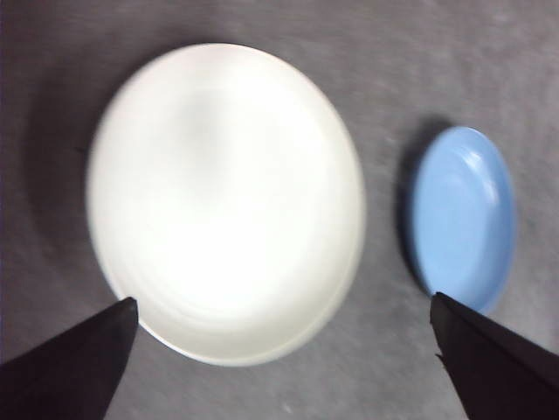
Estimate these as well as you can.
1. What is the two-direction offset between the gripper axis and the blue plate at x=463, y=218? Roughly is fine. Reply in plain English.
In the end effector's frame, pointing the fingers straight at the blue plate at x=463, y=218 calls for a shift of 20 centimetres to the right and 9 centimetres down.
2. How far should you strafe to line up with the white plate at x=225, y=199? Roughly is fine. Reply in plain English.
4 centimetres to the left or so.
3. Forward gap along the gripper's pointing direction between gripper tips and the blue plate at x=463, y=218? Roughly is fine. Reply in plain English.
Still 31 centimetres.
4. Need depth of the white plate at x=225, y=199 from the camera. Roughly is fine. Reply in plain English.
The camera is 27 centimetres from the white plate at x=225, y=199.
